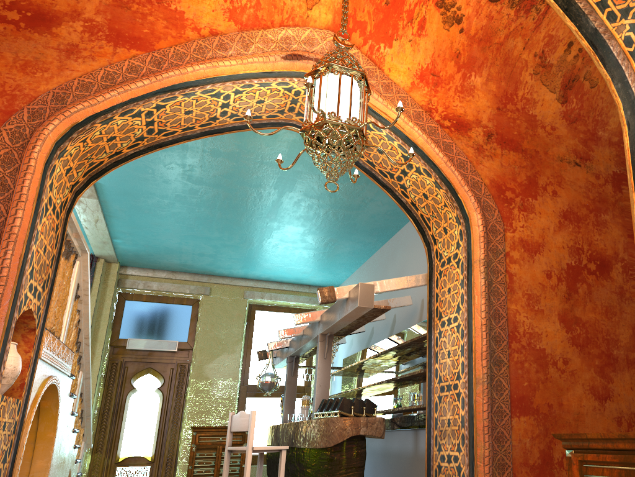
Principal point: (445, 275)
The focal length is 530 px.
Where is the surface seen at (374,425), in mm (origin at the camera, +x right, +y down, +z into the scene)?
(-721, 1588, 5651)

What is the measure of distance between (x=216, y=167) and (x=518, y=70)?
4040mm

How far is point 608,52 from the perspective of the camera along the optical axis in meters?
3.53

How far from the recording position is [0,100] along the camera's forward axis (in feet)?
12.5

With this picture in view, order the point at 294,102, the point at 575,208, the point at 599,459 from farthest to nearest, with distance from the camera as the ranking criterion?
1. the point at 575,208
2. the point at 294,102
3. the point at 599,459

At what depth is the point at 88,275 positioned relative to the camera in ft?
20.0

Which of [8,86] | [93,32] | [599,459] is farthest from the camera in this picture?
[93,32]

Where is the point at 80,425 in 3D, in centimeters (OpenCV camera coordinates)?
(-514, 212, 752)

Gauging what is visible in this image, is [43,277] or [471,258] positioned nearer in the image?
[43,277]

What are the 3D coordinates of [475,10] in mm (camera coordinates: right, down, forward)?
(267, -2673, 5313)

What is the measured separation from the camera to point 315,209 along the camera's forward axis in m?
8.25

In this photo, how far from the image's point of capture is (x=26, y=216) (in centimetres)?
367

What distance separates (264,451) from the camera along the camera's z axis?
579cm

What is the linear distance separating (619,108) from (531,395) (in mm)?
2787

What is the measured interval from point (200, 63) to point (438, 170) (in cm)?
235

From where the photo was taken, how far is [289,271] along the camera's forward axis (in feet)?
37.0

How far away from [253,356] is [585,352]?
8.32 metres

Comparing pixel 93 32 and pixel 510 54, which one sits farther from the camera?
pixel 510 54

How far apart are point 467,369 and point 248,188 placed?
4439 mm

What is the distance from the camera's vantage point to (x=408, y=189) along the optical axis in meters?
6.00

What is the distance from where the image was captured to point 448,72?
5.52 metres

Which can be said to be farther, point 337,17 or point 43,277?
point 337,17

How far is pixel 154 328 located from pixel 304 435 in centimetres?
648
